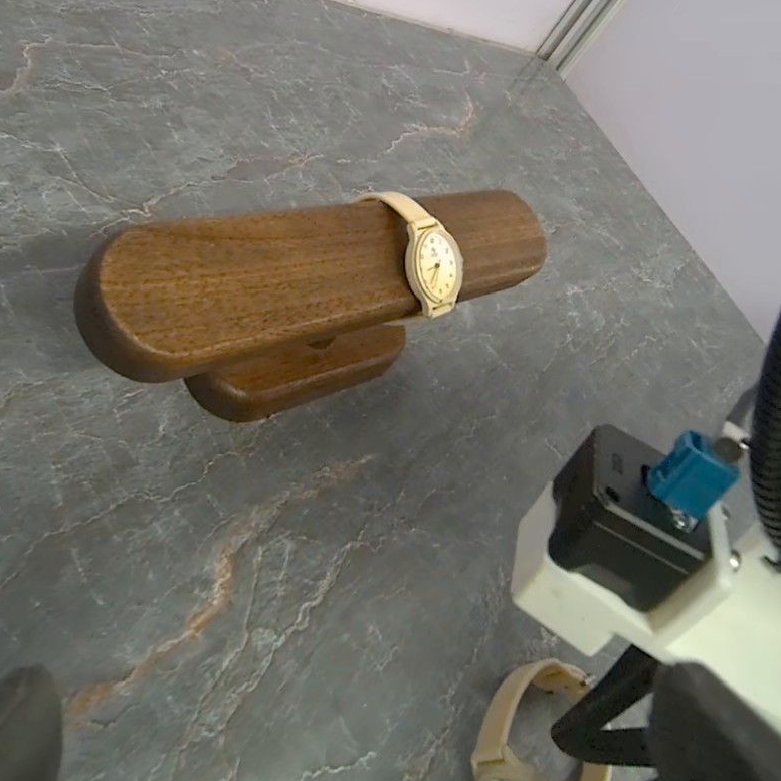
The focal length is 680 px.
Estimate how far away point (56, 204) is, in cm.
32.9
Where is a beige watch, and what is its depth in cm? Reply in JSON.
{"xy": [431, 262], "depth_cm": 29.4}
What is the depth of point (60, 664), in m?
0.222
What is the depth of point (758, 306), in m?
0.679
